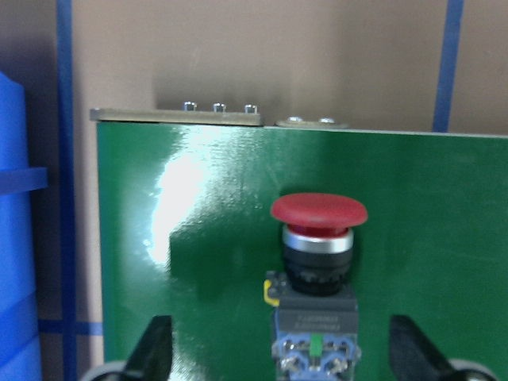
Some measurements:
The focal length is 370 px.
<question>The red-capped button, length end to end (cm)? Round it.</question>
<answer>4 cm.</answer>
